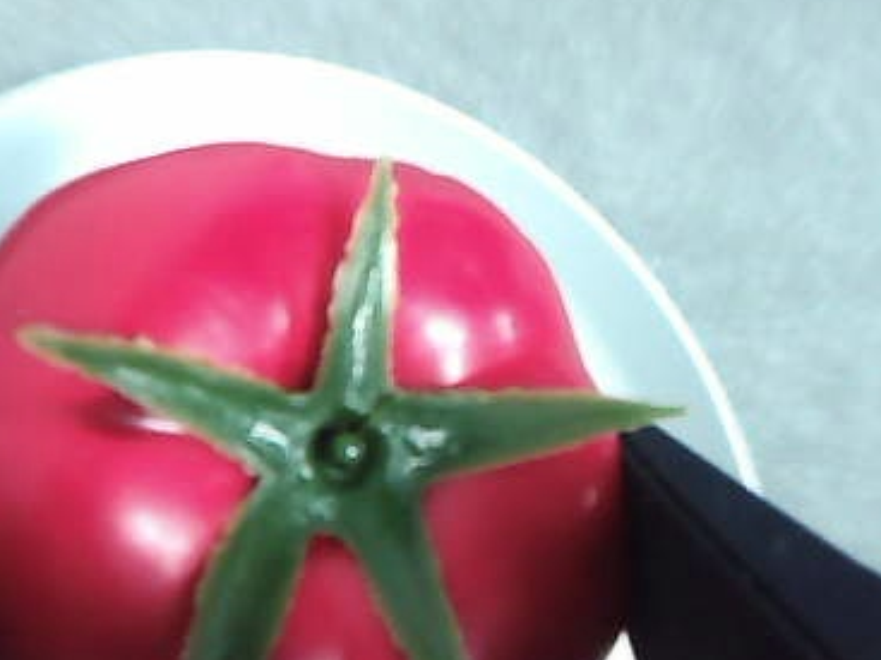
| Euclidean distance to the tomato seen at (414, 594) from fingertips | 4.0 cm |
